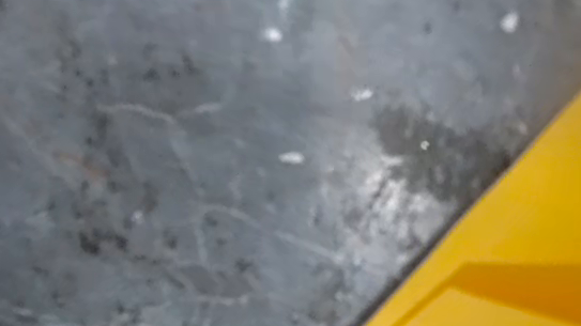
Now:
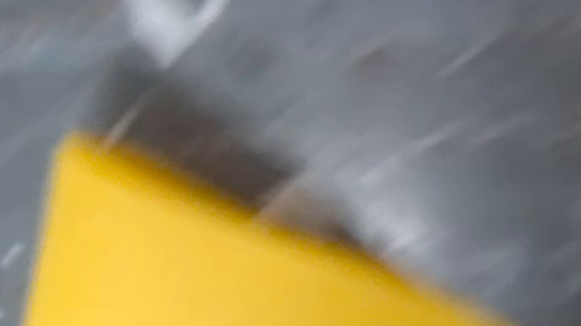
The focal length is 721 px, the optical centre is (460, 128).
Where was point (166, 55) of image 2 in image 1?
out of view
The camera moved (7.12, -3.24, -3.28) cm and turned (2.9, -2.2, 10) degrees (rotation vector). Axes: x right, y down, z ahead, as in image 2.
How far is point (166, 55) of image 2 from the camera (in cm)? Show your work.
Match in image 1: out of view, so can't triangulate
Estimated depth: about 7.9 cm
